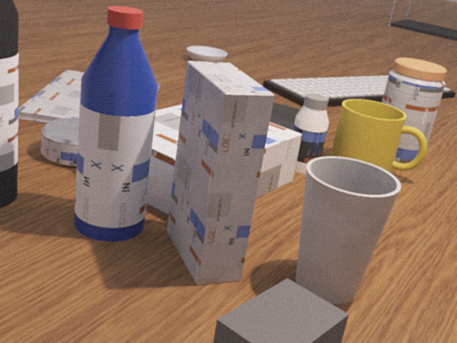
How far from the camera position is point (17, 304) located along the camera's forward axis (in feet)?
1.51

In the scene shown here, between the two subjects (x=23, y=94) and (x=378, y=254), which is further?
(x=23, y=94)

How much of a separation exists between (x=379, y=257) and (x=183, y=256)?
206mm

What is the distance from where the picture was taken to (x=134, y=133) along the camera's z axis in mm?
527

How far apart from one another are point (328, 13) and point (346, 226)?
1925 millimetres

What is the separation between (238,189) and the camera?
1.613 feet

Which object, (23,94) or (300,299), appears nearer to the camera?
(300,299)

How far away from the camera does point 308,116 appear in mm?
762

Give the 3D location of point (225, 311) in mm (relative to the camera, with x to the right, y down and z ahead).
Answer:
(-3, 115, 491)

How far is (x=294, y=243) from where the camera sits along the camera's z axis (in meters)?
0.61

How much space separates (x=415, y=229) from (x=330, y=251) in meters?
0.23

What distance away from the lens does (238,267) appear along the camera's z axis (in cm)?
52.8

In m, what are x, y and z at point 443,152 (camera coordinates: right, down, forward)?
(0.342, -0.030, 0.952)

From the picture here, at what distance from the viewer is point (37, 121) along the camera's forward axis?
81.8cm

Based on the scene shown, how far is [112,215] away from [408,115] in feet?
1.56

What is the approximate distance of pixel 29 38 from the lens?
1.24 meters

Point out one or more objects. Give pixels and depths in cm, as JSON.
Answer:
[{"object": "box", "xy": [217, 168], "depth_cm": 47.6}, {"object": "mug", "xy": [374, 134], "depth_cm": 76.2}]

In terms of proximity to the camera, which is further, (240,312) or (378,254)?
(378,254)
